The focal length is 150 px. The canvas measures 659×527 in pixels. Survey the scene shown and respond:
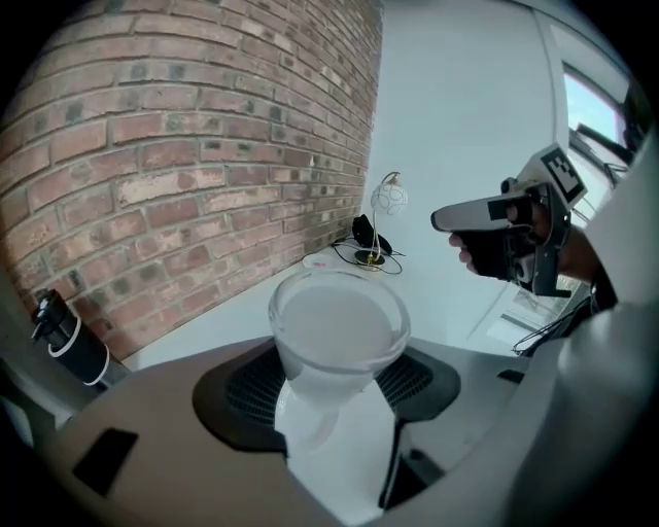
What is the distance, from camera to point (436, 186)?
0.719 meters

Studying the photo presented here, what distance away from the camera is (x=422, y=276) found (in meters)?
0.672

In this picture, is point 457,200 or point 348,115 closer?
point 348,115

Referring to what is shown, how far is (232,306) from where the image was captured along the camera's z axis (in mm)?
402

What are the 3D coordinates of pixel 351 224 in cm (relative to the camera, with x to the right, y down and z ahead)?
(14.4, -22.7, 98.0)

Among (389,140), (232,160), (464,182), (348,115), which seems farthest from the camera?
(389,140)

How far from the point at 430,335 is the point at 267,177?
0.658 metres

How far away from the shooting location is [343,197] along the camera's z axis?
773 mm

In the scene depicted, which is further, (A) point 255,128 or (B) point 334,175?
(B) point 334,175

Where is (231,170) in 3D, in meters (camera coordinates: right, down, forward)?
(-0.231, -0.212, 0.300)

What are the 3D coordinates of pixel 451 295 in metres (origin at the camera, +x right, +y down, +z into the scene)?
(0.528, 0.156, 0.561)

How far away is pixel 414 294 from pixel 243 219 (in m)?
0.633

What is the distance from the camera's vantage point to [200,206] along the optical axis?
0.275 meters

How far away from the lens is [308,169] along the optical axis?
50.3cm

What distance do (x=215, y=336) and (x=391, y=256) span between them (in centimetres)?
82.4

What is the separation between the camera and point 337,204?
2.454 ft

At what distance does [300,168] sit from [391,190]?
316 millimetres

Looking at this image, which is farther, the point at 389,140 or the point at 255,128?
the point at 389,140

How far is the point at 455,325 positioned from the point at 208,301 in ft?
2.543

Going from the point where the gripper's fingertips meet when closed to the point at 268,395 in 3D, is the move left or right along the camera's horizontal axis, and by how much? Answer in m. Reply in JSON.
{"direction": "left", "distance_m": 0.042}

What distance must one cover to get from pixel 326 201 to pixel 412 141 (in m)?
0.627

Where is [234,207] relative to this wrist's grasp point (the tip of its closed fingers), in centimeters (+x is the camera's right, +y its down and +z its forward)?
(-24.8, -18.6, 23.5)

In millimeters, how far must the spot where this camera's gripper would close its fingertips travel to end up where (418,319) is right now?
451

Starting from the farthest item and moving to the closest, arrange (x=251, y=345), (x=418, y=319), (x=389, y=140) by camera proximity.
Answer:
(x=389, y=140) > (x=418, y=319) > (x=251, y=345)

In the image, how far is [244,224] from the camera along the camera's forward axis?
388mm

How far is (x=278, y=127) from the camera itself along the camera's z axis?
0.342 meters

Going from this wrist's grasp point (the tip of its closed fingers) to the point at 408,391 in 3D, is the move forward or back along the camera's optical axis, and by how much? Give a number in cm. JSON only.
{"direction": "back", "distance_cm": 5.4}
